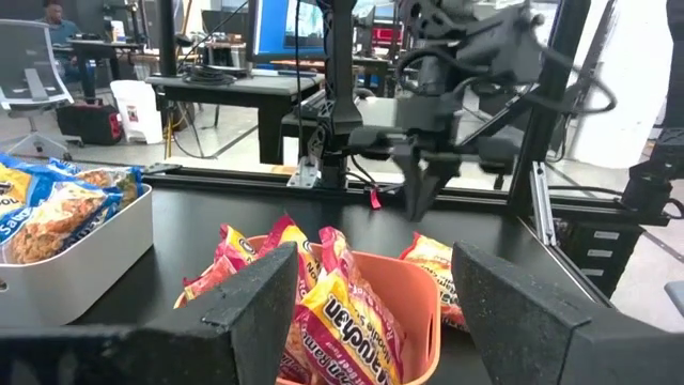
Going 10 cm along the direction the fingers point: short of the tray at pixel (422, 310) still? True or false?
true

What move in the plane perpendicular to the gripper's axis makes the tool tip face the tray at pixel (422, 310) head-on? Use a full sentence.
Aligning the claw with the tray at pixel (422, 310) in the gripper's own frame takes 6.3 cm to the right and 15.9 cm down.

